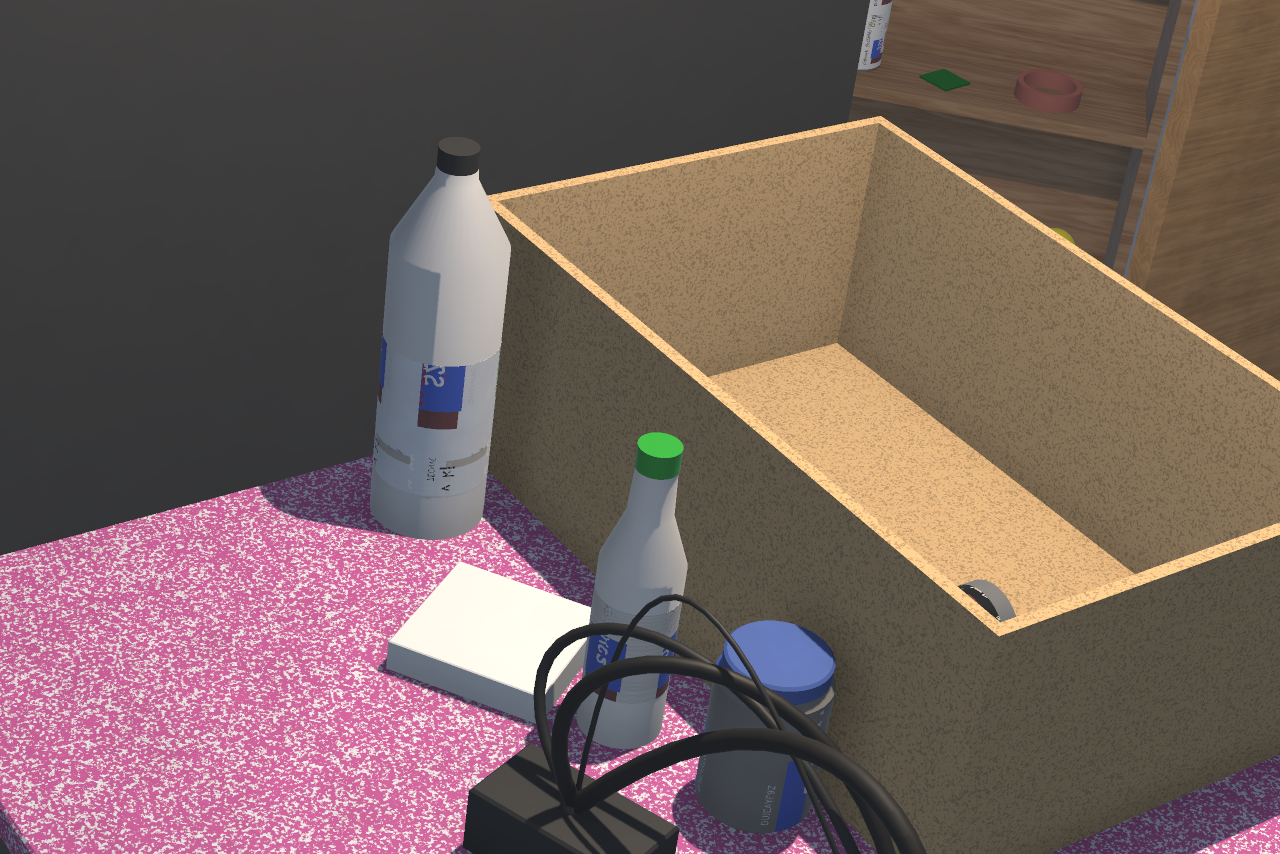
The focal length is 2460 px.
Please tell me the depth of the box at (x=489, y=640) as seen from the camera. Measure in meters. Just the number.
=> 1.73
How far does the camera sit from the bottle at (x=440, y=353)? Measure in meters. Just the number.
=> 1.78
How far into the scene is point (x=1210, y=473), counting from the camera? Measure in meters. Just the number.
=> 1.85
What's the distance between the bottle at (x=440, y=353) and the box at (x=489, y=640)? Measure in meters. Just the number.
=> 0.21
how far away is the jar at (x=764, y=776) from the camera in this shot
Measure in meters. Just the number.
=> 1.60
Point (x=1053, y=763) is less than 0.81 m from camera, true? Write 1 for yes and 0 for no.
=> 0
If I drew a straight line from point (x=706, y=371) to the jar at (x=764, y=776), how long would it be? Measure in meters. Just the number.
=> 0.58
